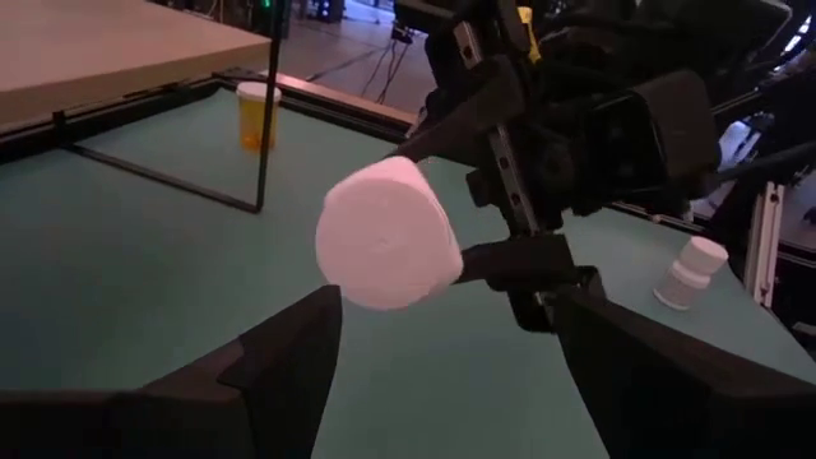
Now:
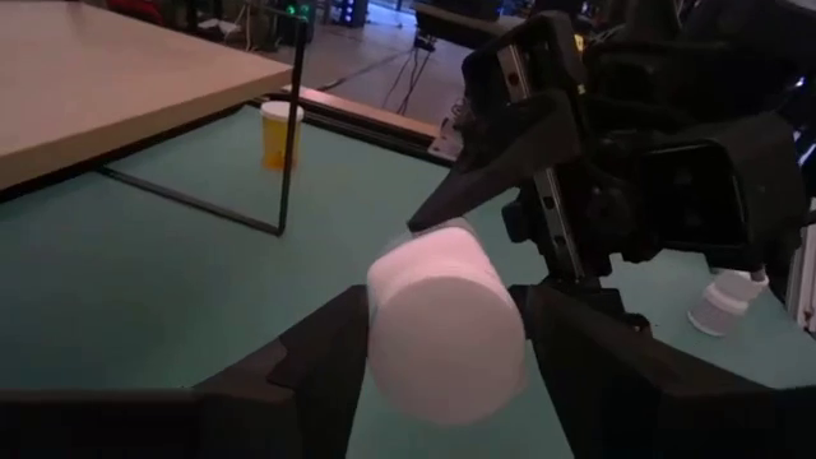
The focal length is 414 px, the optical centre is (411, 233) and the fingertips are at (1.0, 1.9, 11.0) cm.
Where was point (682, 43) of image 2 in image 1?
[632, 21]
